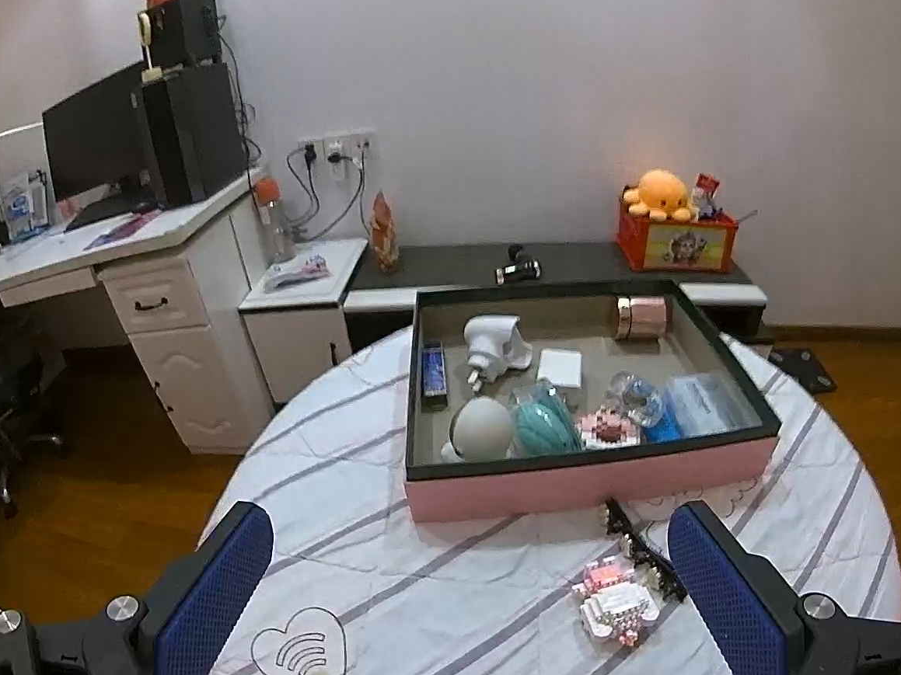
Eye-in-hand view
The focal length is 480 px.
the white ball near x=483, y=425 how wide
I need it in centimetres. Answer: Roughly 4.1 cm.
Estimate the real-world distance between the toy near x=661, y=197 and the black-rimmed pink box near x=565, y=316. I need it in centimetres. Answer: Roughly 89.6 cm.
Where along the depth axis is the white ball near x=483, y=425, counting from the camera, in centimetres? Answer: Roughly 31.5 cm.
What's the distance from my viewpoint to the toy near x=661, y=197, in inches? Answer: Roughly 46.2 in.
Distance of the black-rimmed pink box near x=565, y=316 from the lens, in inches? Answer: Roughly 19.6 in.
